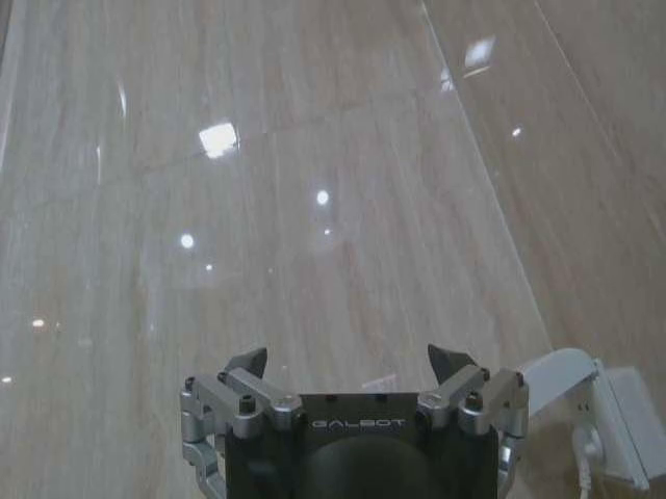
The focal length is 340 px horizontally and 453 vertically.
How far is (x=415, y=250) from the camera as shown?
59.7 centimetres

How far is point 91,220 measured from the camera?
27.52 inches

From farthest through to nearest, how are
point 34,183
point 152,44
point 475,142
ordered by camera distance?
point 152,44
point 34,183
point 475,142

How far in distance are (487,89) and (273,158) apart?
425mm

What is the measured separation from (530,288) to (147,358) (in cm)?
64.5

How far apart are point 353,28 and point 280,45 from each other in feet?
0.58

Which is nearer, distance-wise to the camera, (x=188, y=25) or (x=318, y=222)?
(x=318, y=222)

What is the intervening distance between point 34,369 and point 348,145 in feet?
2.13

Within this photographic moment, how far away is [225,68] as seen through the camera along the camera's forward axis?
805 mm

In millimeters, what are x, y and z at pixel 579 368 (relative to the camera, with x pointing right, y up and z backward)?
(290, -103, -408)

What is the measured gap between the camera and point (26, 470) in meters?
0.53

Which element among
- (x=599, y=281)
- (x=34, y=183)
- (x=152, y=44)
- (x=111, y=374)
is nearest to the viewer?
(x=599, y=281)

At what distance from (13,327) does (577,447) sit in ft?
3.08

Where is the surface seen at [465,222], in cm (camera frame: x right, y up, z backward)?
(22.6, 4.3, -60.3)

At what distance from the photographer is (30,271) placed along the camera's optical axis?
2.202ft

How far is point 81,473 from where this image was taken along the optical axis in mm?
520

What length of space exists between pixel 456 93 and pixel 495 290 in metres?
0.33

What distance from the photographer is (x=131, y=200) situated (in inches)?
27.82

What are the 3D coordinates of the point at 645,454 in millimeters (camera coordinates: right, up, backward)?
(331, -162, -367)

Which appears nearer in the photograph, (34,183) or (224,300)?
(224,300)

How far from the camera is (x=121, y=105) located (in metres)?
0.80

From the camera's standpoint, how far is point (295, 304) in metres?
0.58

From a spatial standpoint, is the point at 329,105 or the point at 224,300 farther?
the point at 329,105
